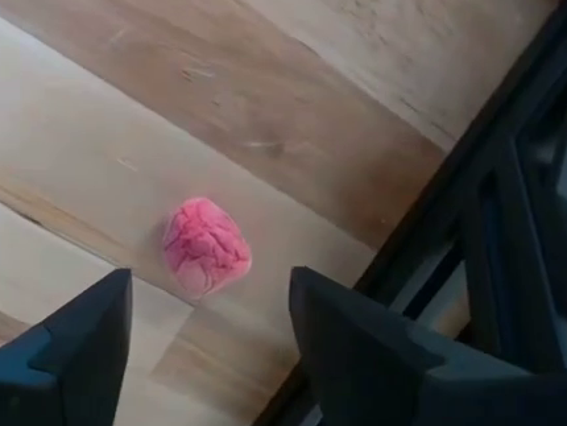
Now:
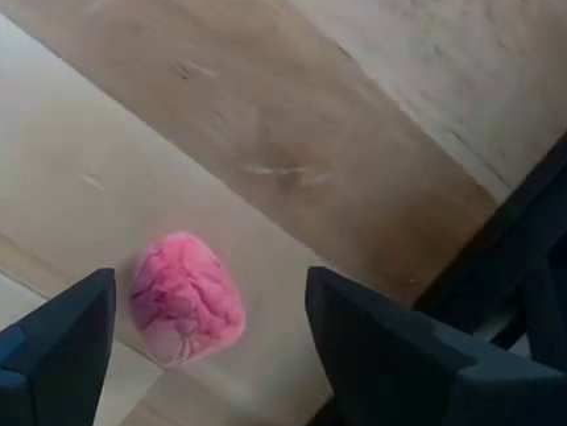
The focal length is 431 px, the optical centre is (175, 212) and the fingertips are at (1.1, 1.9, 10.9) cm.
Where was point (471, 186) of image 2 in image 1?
[422, 141]
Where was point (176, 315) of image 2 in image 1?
[199, 255]
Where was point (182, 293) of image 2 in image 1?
[202, 239]
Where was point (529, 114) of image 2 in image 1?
[462, 80]
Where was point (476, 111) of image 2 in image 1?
[419, 82]
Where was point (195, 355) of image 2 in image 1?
[217, 284]
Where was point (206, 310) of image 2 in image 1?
[221, 249]
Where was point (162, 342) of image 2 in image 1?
[191, 277]
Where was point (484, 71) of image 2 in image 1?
[421, 51]
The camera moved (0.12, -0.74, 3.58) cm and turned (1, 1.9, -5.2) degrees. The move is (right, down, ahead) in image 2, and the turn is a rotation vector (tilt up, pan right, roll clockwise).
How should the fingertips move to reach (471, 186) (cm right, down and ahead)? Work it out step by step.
Same point in image 1: (422, 141)
Lens distortion: small
With the camera's turn undone = (422, 141) rotated by (-1, -1.9, 5.2) degrees = (408, 171)
Disparity in x = 408 - 471 = -63 px
Pixels from centre = 408 - 175 = 233 px
Depth = (focal length × move right - pixels from centre × move ahead) / disparity = (431 × 0.12 - 233 × 3.58) / (-63) = (51.72 - 834.14) / (-63) = -782.42 / (-63) = 12.4 cm
Right of the camera = (x - centre x) × depth / focal length = (471 - 175) × 12.4 / 431 = 8.5 cm
Down from the camera = (y - centre y) × depth / focal length = (186 - 212) × 12.4 / 431 = -0.7 cm
Offset = (right, down, depth) - fingertips = (8.5, -0.7, 12.4) - (1.1, 1.9, 10.9) = (7.4, -2.6, 1.5) cm
Is that point where the fingertips would close? no
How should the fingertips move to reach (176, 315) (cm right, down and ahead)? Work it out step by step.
Same point in image 1: (199, 255)
Lens distortion: small
With the camera's turn undone = (199, 255) rotated by (-1, -1.9, 5.2) degrees = (180, 264)
Disparity in y = 264 - 315 = -51 px
Pixels from centre = 264 - 212 = 52 px
Depth = (focal length × move down - pixels from centre × move ahead) / disparity = (431 × (-0.74) - 52 × 3.58) / (-51) = (-318.94 - 186.16) / (-51) = -505.1 / (-51) = 9.9 cm
Right of the camera = (x - centre x) × depth / focal length = (176 - 175) × 9.9 / 431 = 0.0 cm
Down from the camera = (y - centre y) × depth / focal length = (315 - 212) × 9.9 / 431 = 2.4 cm
Offset = (right, down, depth) - fingertips = (0.0, 2.4, 9.9) - (1.1, 1.9, 10.9) = (-1.1, 0.5, -1.0) cm
Is that point where the fingertips would close? yes
